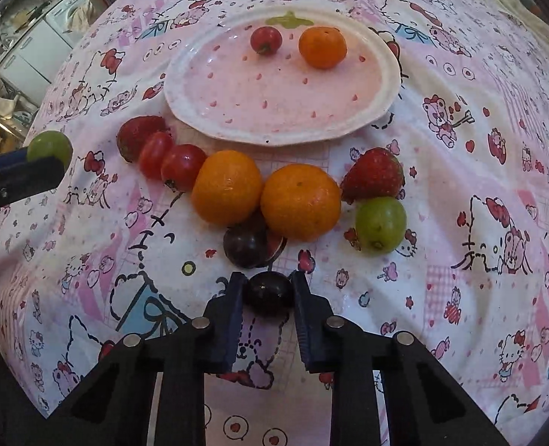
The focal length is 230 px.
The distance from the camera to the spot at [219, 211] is 12.0 cm.
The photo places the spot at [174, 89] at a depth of 15.3 cm.
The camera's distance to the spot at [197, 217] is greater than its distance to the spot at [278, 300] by 3.8 cm.
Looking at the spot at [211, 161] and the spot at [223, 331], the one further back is the spot at [211, 161].
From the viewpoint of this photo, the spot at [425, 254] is 11.6 cm away.
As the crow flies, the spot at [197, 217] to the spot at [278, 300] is 7.5 cm.
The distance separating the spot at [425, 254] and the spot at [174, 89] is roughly 21.6 cm.
